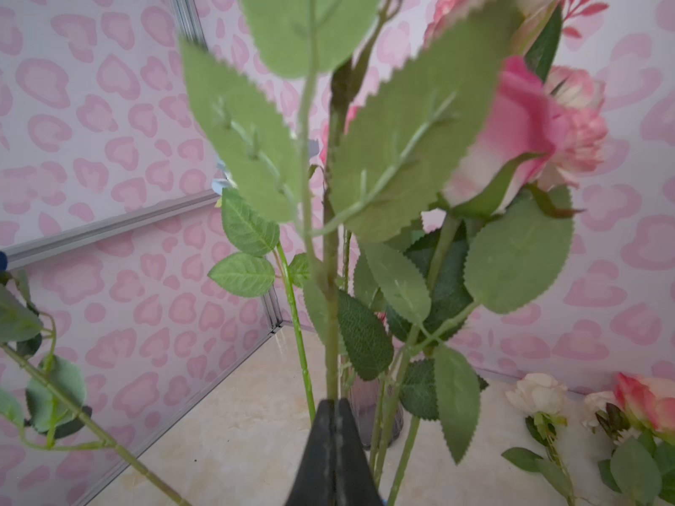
> What's the depth to the spot at (555, 477)? I need it in cm.
37.2 centimeters
> Which of the spot at (645, 427) and the spot at (500, 178) is at the front, depth-wise?
The spot at (500, 178)
> Is the spot at (500, 415) farther from the camera than the spot at (128, 383), or is it the other way around?
The spot at (128, 383)
